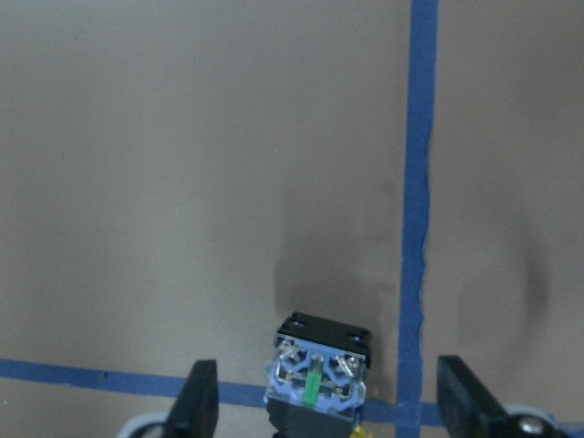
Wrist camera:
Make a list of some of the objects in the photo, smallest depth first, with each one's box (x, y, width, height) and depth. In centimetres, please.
- blue tape: [398, 0, 40, 406]; 15.5 cm
- blue tape: [0, 359, 407, 64]; 20.1 cm

